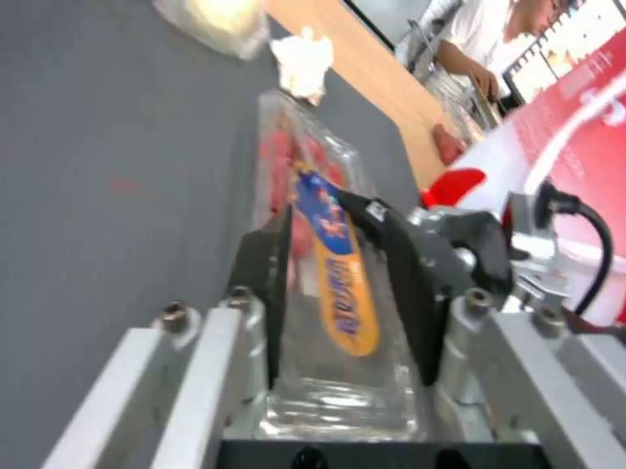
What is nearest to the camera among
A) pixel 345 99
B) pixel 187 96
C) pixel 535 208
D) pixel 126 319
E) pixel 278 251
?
pixel 278 251

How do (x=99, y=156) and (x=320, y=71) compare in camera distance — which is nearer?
(x=99, y=156)

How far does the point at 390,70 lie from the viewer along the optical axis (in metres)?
0.635

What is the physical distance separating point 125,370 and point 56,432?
0.277 feet

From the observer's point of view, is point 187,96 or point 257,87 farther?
point 257,87

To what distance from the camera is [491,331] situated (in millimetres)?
79

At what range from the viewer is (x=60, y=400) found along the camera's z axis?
12.3cm

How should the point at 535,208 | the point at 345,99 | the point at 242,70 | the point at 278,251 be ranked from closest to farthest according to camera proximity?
the point at 278,251, the point at 535,208, the point at 242,70, the point at 345,99

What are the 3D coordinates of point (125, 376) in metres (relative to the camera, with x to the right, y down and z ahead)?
(-0.039, 0.022, 0.066)

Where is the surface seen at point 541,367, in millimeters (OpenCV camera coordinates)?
(48, 20, 65)

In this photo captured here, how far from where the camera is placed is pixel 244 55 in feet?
0.958

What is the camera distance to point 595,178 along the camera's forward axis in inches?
9.97

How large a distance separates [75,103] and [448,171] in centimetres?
38.8

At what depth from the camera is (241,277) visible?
0.099 metres

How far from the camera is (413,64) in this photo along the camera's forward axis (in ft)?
6.858

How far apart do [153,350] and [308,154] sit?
194mm

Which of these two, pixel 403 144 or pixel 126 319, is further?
pixel 403 144

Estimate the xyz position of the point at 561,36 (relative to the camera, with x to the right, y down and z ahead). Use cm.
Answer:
(93.7, -56.9, 118.4)

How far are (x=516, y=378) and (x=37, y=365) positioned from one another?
6.39 inches

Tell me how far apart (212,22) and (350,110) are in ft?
0.670

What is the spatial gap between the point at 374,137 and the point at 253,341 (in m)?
0.373

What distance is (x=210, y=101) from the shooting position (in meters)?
0.250

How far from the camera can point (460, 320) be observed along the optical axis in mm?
87
